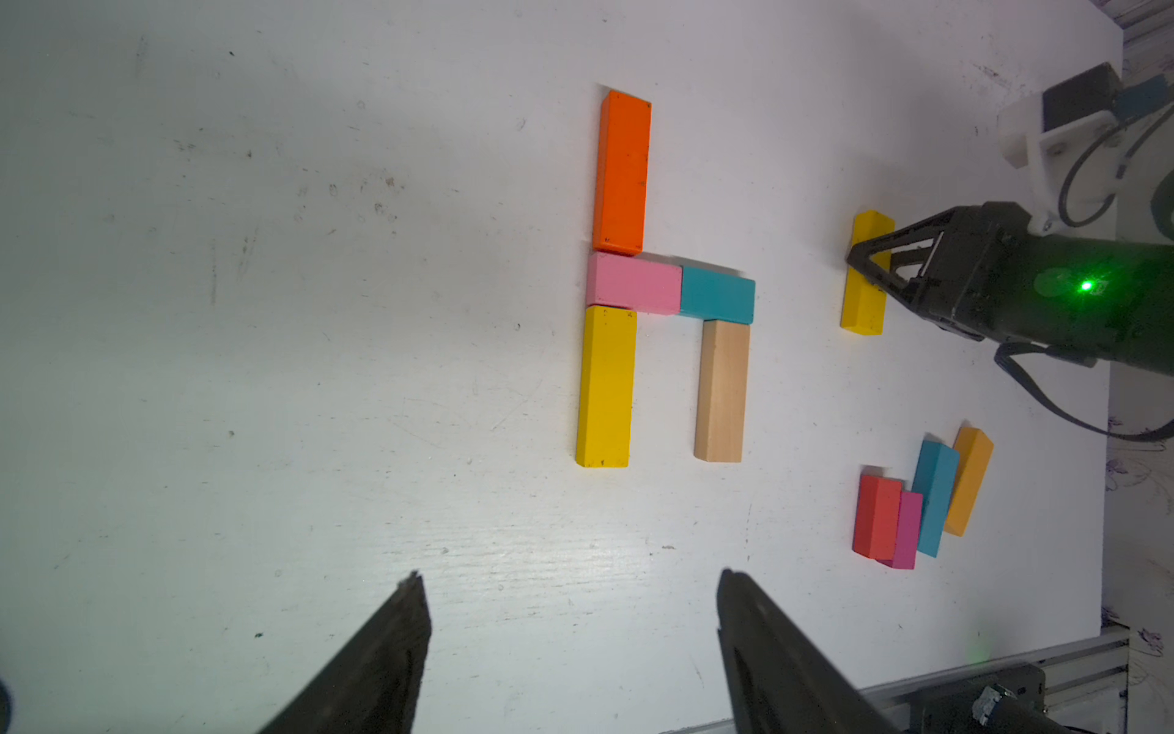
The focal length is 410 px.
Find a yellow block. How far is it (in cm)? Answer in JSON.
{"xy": [609, 332], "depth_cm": 24.3}
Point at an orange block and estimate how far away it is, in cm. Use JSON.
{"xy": [625, 115], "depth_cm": 24.8}
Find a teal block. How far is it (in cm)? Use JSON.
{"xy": [715, 294], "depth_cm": 26.9}
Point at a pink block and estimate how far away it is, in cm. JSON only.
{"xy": [630, 284], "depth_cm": 24.6}
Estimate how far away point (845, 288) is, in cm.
32.8
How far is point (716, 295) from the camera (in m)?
0.269
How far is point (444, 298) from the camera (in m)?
0.225
